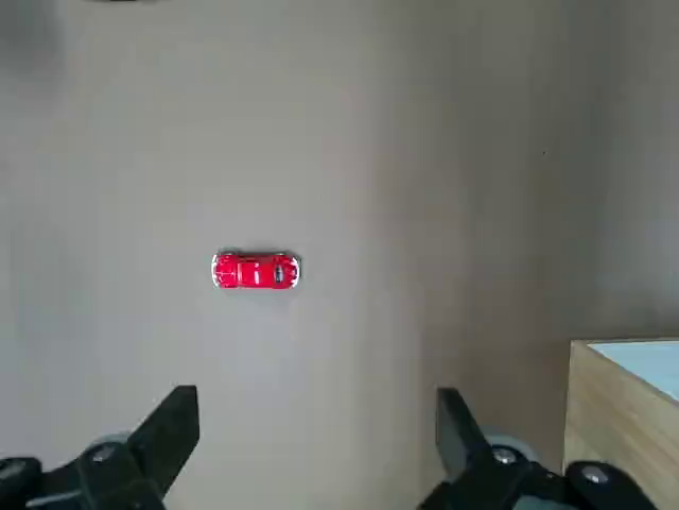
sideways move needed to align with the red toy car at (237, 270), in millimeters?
136 mm to the left
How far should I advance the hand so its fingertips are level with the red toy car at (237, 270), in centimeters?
38.6 cm
